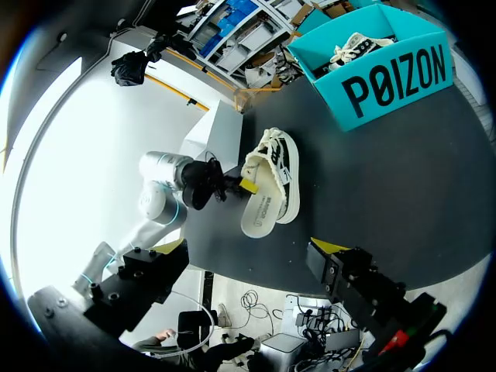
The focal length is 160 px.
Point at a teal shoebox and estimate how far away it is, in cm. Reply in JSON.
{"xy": [355, 101], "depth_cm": 23.5}
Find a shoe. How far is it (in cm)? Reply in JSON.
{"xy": [225, 322], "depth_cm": 120.2}
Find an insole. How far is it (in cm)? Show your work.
Position in the image: (264, 204)
Edge pixels: (251, 196), (280, 206)
Apparent span = √((280 - 251)² + (206 - 196)²) = 31 px
True span ≈ 6.5 cm
Depth = focal length · true span / apparent span = 160 · 6.5 / 31 = 33.5 cm
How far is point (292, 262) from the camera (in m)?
0.311
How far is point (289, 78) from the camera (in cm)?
159.8
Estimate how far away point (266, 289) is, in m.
1.129
